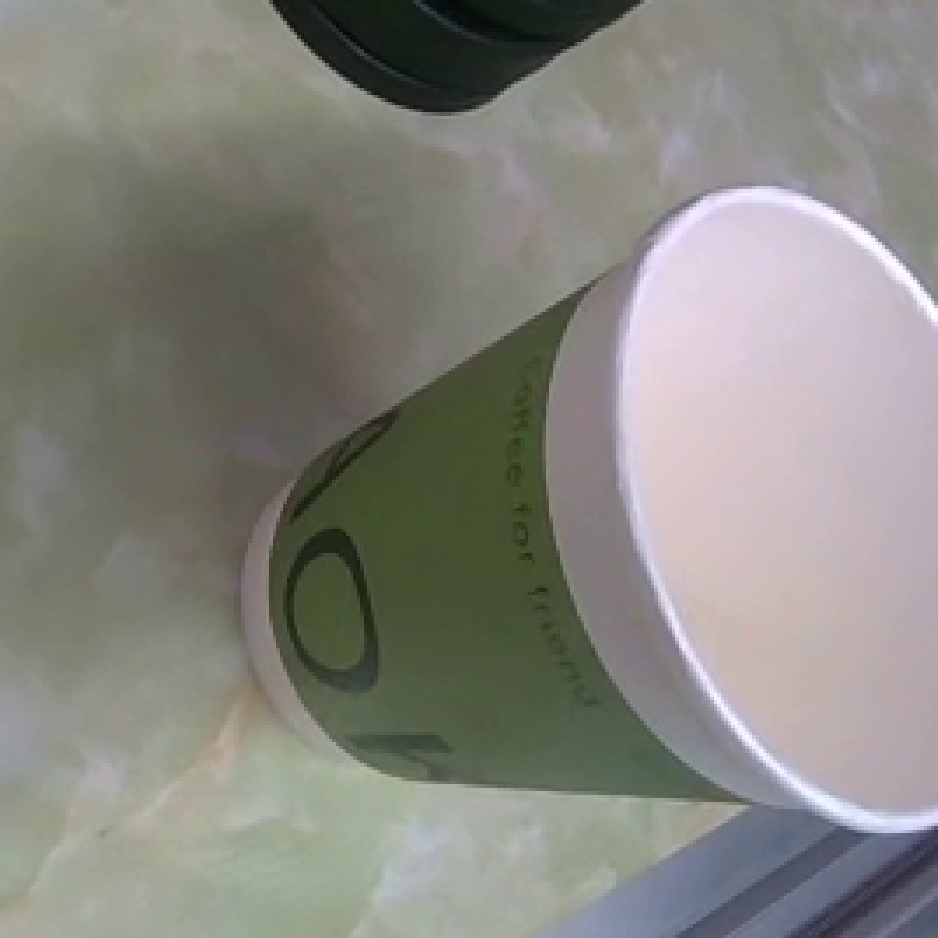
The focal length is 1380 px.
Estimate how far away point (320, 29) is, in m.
0.301
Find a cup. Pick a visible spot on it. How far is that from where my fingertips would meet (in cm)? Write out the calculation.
Where the fingertips would meet: at (341, 800), depth ~ 9.5 cm
Cup: at (642, 544), depth ~ 15.7 cm
Ahead = object depth - fingertip depth = 15.7 - 9.5 = 6.2 cm
Right of the fingertips ~ 3.5 cm
Down from the fingertips ~ -1.0 cm
Straight-line distance = sqrt(ahead**2 + right**2 + down**2) = sqrt(6.2**2 + 3.5**2 + (-1.0)**2) = 7.2 cm
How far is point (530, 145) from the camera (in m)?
0.337
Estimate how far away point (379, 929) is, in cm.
25.1
